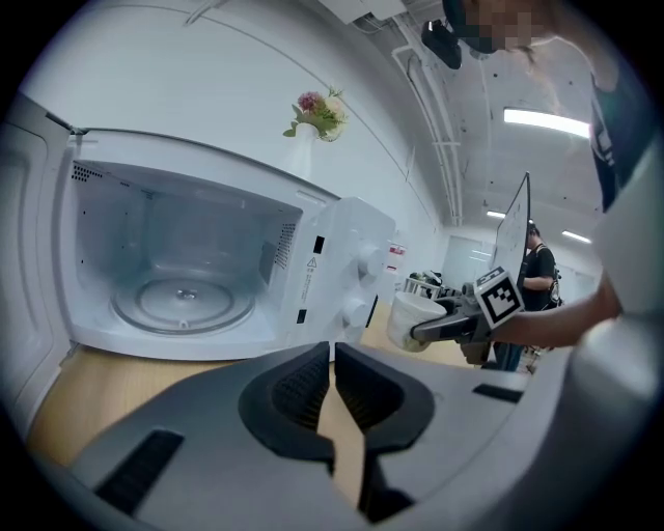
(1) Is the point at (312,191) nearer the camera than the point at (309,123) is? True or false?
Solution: True.
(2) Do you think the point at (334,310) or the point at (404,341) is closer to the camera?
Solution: point at (334,310)
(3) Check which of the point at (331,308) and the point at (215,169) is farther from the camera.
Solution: point at (331,308)
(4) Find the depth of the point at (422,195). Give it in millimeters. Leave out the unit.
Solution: 2377
